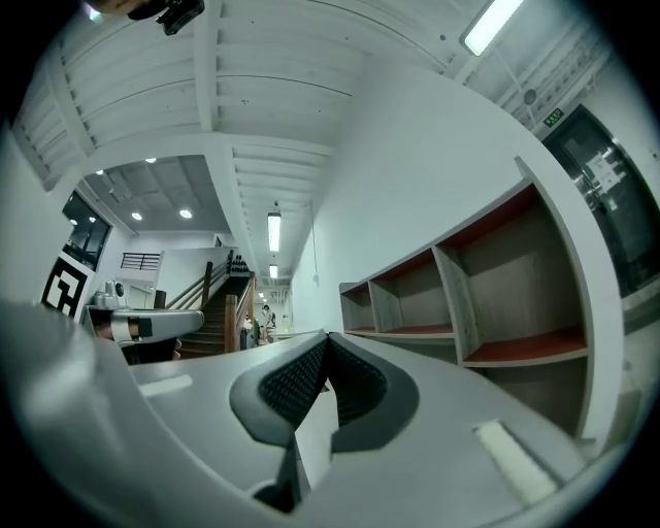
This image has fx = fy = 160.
<question>What distance is pixel (x=192, y=264) from the camera at?
[A] 17 ft
[B] 10 ft
[C] 6 ft</question>
<answer>[B] 10 ft</answer>
<question>Which object, pixel (x=249, y=189) or pixel (x=392, y=298), has more distance to the camera?
[A] pixel (x=392, y=298)
[B] pixel (x=249, y=189)</question>
<answer>[B] pixel (x=249, y=189)</answer>
<question>is pixel (x=413, y=330) closer than 2 ft to the camera
[A] Yes
[B] No</question>
<answer>[A] Yes</answer>
<question>Okay, pixel (x=470, y=310) versus pixel (x=296, y=146): which one's closer to the camera?
[A] pixel (x=296, y=146)
[B] pixel (x=470, y=310)</question>
<answer>[B] pixel (x=470, y=310)</answer>
